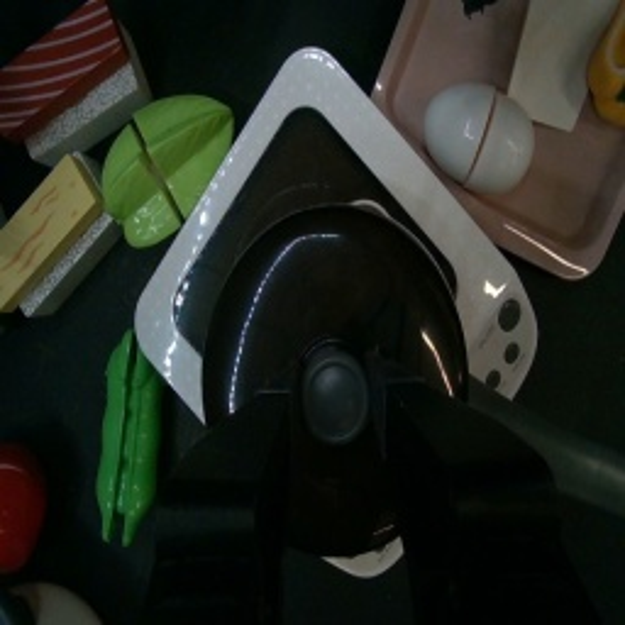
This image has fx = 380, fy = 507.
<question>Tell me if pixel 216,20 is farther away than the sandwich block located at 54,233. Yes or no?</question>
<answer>yes</answer>
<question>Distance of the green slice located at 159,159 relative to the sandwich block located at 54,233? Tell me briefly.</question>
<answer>Estimated: 6.6 cm.</answer>
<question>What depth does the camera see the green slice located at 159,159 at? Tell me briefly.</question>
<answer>That's 19.8 cm.</answer>
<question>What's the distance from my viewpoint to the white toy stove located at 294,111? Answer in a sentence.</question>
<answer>The white toy stove located at 294,111 sits about 20.6 cm away.</answer>
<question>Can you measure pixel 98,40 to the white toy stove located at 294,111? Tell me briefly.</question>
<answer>That's roughly 10.3 cm.</answer>
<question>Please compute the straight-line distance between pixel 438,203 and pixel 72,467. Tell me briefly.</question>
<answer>My estimate is 25.9 cm.</answer>
